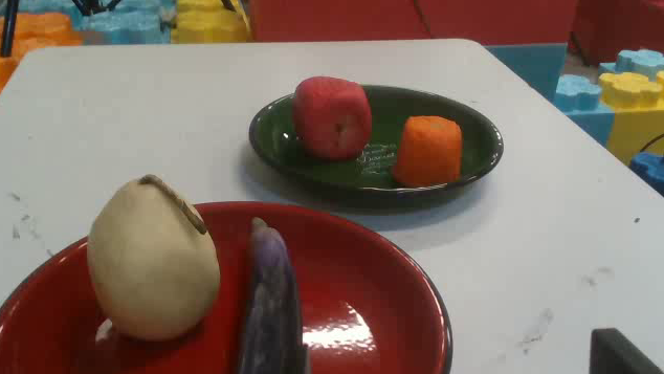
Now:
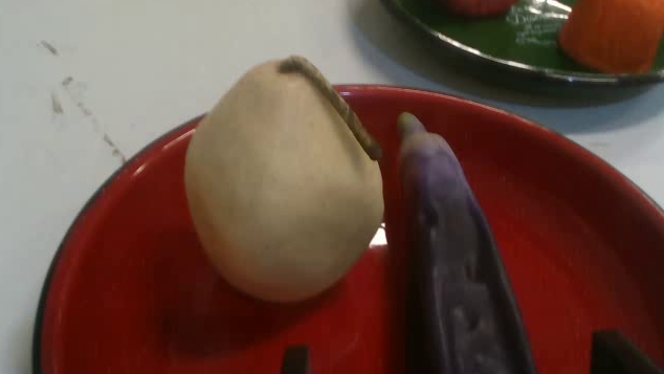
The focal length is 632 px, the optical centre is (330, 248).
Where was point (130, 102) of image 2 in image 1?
[69, 228]
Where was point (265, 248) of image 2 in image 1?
[130, 292]
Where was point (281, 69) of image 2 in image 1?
[140, 182]
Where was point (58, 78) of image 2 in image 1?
[19, 215]
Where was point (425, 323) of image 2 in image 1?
[243, 338]
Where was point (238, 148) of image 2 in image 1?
[112, 230]
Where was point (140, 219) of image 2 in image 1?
[60, 292]
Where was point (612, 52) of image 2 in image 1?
[423, 175]
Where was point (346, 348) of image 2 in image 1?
[199, 368]
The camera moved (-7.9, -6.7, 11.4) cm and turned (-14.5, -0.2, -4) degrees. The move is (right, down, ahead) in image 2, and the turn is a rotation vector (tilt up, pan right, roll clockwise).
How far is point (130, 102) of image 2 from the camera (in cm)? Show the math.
In image 1: (69, 228)
Lens distortion: small
Corrected for the turn = (69, 228) rotated by (14.5, 0.2, 4) degrees = (68, 44)
Shift in x = 68 - 130 = -62 px
Pixels from centre = 68 - 330 = -262 px
Depth = (focal length · move right - pixels from centre · move ahead) / shift = (632 · (-7.9) - (-262) · 11.4) / (-62) = (-4992.8 - (-2986.8)) / (-62) = -2006 / (-62) = 32.4 cm
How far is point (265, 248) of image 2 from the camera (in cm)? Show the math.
In image 1: (130, 292)
Lens distortion: small
Corrected for the turn = (130, 292) rotated by (14.5, 0.2, 4) degrees = (132, 116)
Shift in x = 132 - 265 = -133 px
Pixels from centre = 132 - 330 = -198 px
Depth = (focal length · move right - pixels from centre · move ahead) / shift = (632 · (-7.9) - (-198) · 11.4) / (-133) = (-4992.8 - (-2257.2)) / (-133) = -2735.6 / (-133) = 20.6 cm
